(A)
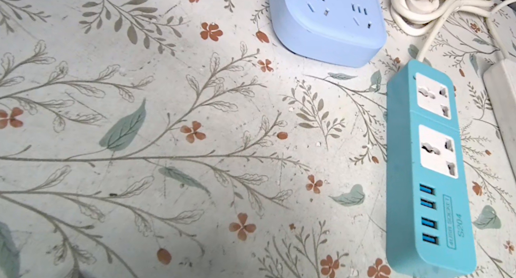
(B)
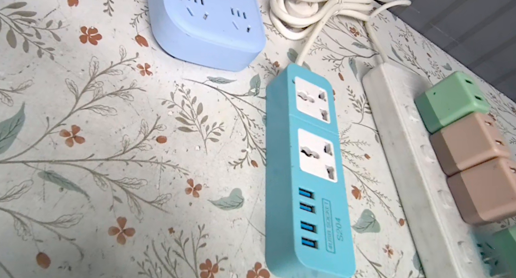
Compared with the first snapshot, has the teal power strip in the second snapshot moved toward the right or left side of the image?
left
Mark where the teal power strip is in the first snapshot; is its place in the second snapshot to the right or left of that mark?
left
